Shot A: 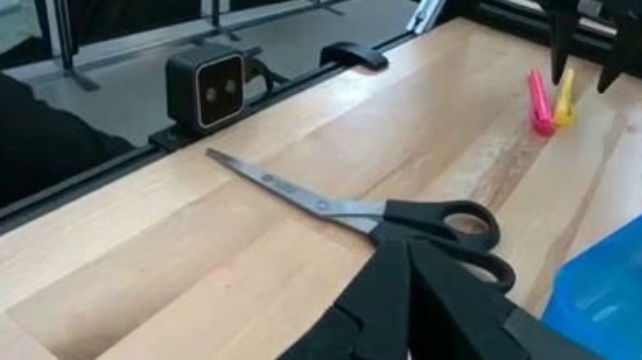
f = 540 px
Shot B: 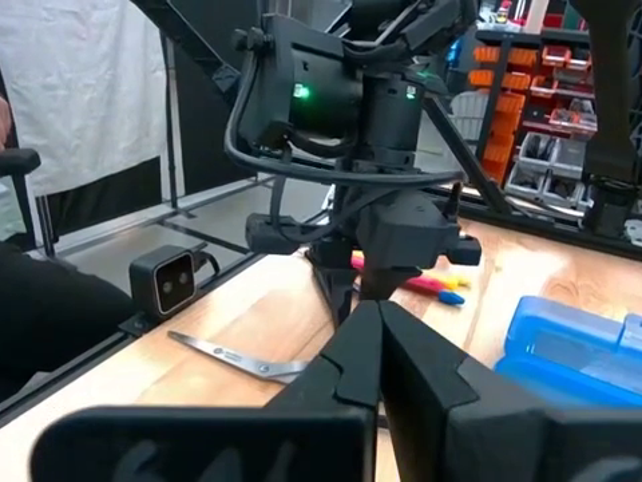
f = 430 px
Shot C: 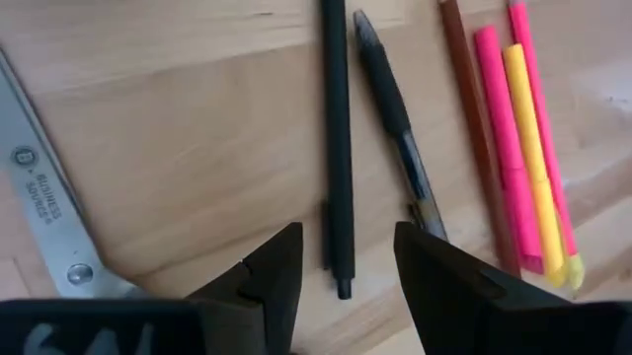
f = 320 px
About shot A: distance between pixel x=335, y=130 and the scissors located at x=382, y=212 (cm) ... 10
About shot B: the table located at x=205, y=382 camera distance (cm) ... 30
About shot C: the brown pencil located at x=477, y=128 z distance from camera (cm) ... 15
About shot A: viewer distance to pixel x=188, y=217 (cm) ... 29
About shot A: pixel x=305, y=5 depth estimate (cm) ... 275
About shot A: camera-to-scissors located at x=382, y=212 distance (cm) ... 30
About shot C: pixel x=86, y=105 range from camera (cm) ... 10
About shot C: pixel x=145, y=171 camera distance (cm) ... 10
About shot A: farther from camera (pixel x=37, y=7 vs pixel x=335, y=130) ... pixel x=37, y=7
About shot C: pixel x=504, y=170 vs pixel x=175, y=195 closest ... pixel x=175, y=195
